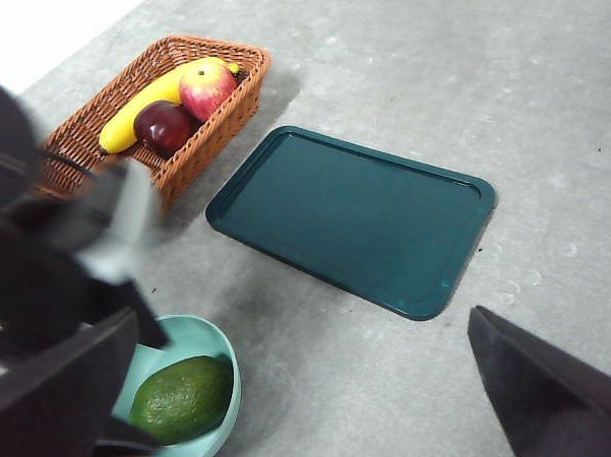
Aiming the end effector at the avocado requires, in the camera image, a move down.
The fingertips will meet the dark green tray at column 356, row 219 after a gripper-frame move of 2.1 inches right, 4.0 inches down and 12.6 inches forward.
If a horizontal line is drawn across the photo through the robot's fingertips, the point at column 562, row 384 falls below it.
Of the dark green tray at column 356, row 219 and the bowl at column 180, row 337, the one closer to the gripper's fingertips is the bowl.
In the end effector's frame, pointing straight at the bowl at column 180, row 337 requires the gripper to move down.
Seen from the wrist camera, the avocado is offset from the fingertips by 3.5 inches left.
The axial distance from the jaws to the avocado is 6.2 inches.
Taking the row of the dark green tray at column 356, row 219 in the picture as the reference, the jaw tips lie below it.
